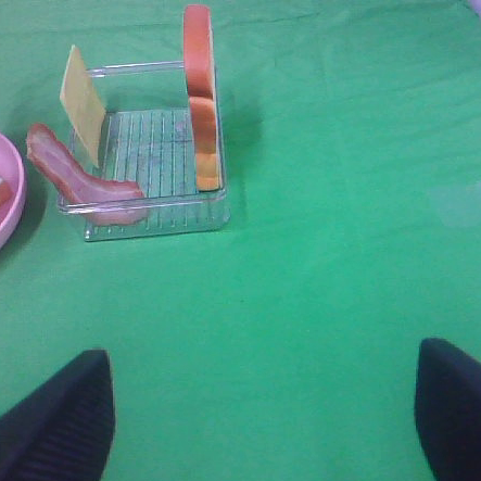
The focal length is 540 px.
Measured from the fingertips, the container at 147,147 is 44.2 cm away.
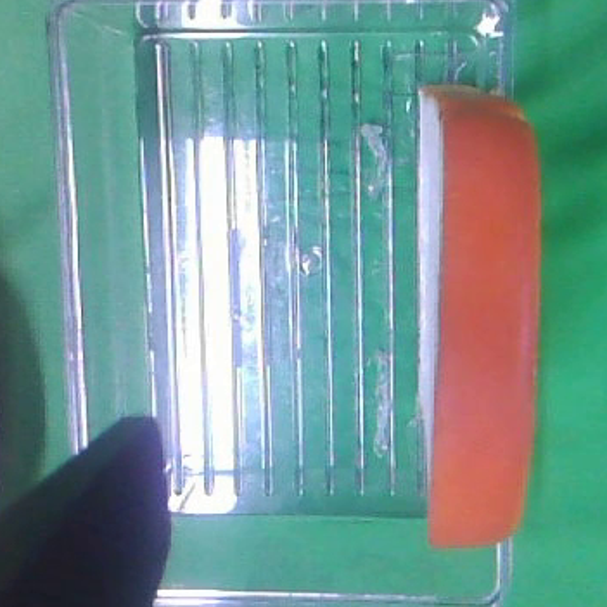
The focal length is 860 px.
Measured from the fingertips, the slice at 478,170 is 6.2 cm away.
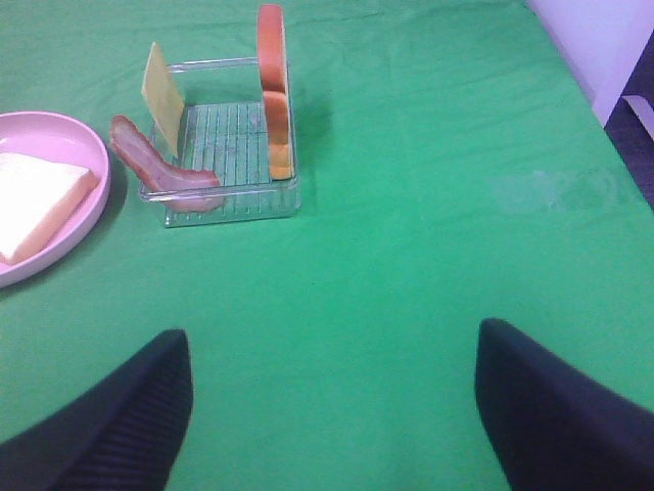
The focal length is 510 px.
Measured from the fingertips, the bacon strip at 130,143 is 35.1 cm away.
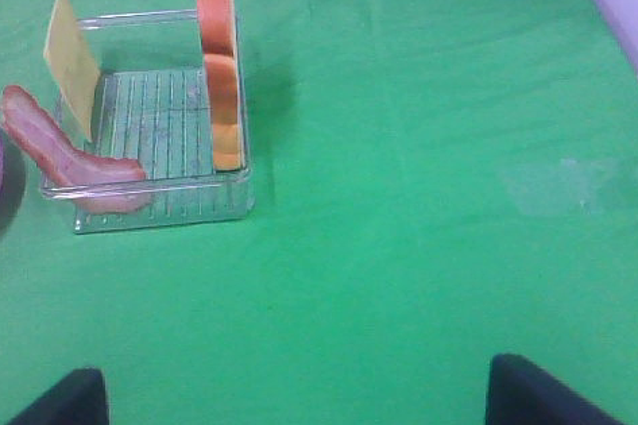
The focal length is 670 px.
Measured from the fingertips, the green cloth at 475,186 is 38.2 cm away.
